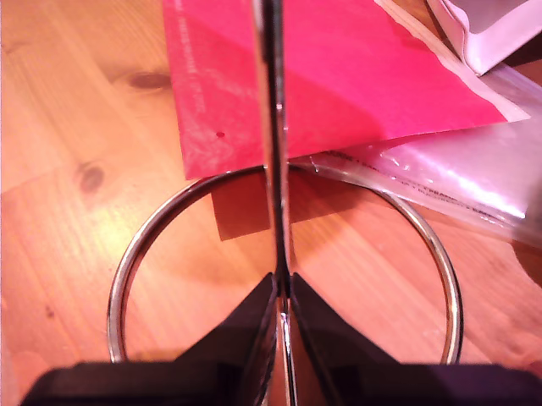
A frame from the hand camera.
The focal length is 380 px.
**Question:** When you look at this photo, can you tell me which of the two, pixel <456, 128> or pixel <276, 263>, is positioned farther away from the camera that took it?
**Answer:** Pixel <456, 128>.

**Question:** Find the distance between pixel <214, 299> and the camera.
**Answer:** Around 15.3 centimetres.

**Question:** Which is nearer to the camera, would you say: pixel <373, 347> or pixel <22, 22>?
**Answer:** Pixel <373, 347>.

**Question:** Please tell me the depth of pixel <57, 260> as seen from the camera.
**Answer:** Around 16.7 centimetres.

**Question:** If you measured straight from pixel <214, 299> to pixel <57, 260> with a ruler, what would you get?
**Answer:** Around 7.3 centimetres.

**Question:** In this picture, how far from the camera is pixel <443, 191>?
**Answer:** Around 17.9 centimetres.

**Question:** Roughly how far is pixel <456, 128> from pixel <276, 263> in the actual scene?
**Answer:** Around 11.3 centimetres.

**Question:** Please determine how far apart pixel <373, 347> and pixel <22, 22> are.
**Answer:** Around 35.1 centimetres.

